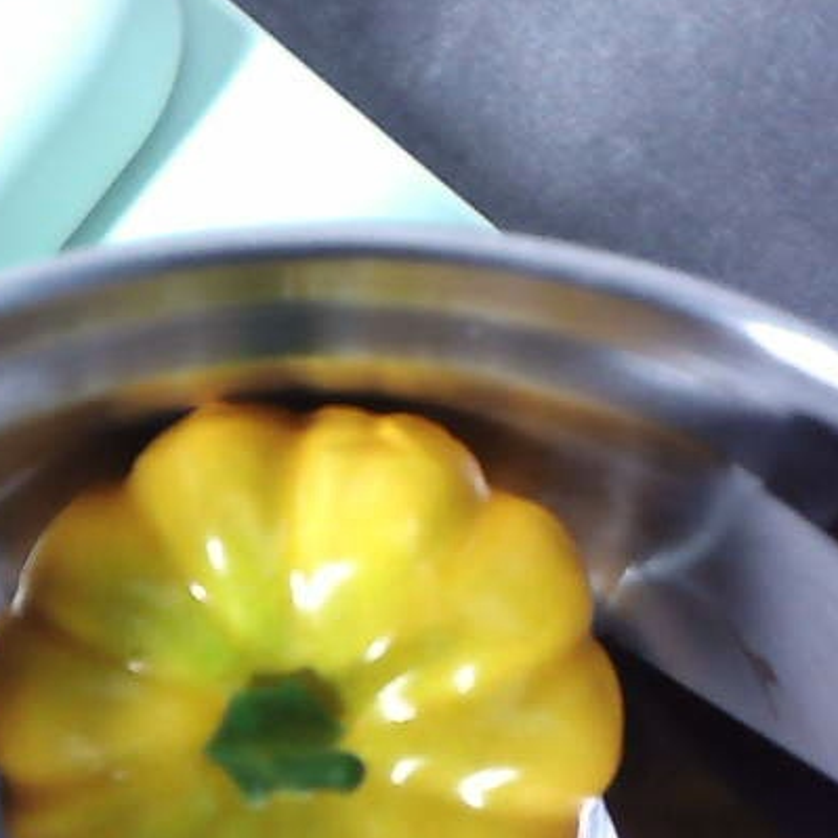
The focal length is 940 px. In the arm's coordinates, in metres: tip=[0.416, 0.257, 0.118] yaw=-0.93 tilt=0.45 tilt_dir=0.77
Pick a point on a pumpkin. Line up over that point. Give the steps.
Pumpkin: pixel (299, 683)
Going straight down, the gripper lands at: (297, 676)
Error right in the picture ≈ 0.001 m
Error up in the picture ≈ 0.001 m
Picture right, in the arm's axes = (cos(yaw), sin(yaw)) = (cos(-0.93), sin(-0.93)) = (0.598, -0.802)
Picture up, in the arm's axes = (-sin(yaw), cos(yaw)) = (0.802, 0.598)
Move = error right × picture right + error up × picture up = 0.001 × (0.598, -0.802) + 0.001 × (0.802, 0.598) = (0.001, 0.000) m
Goal = tip + move = (0.416, 0.257) + (0.001, 0.000) = (0.417, 0.257) m
Distance to move = √(0.001² + 0.000²) = 0.001 m
Lined up to begin with (within 0.02 m)? 0.001 < 0.02, so yes
